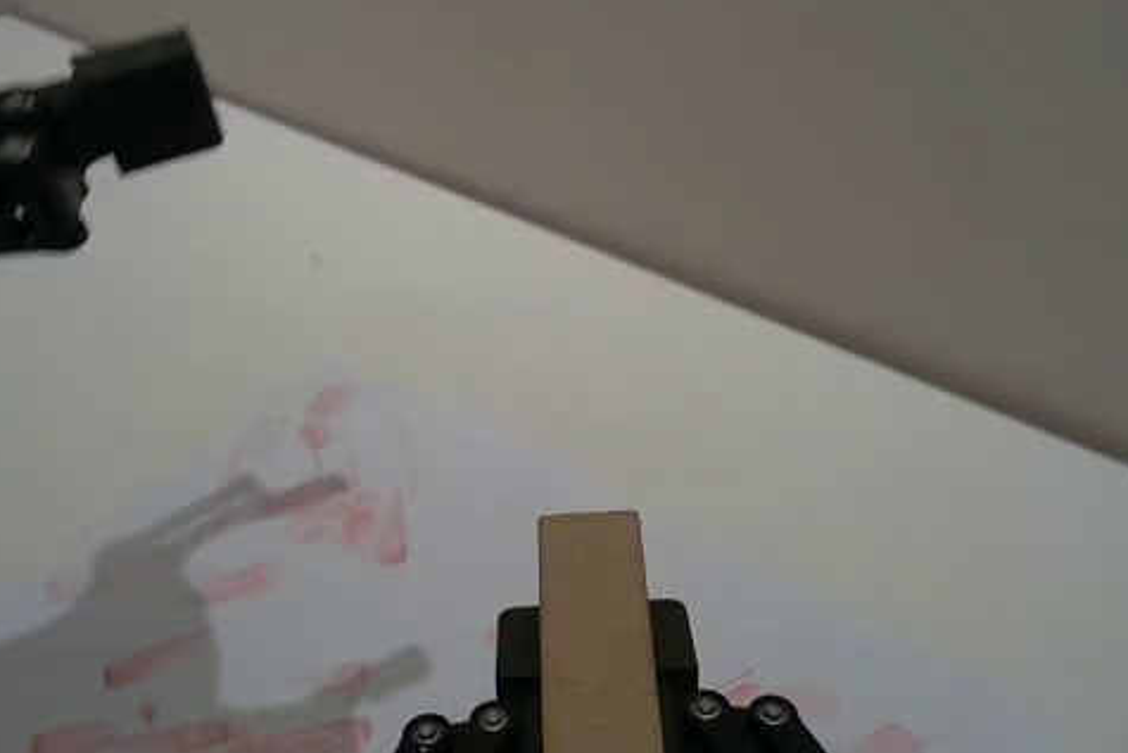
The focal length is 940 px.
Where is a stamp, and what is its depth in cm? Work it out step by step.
Location: (592, 654)
Endpoints: (540, 672), (656, 664)
Apparent span = √((656 - 540)² + (672 - 664)²) = 116 px
Real span ≈ 1.8 cm
Distance from the camera = focal length × real span / apparent span = 940 × 1.8 / 116 = 14.6 cm
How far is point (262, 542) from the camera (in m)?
0.321
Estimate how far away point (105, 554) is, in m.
0.318
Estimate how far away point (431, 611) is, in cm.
29.8
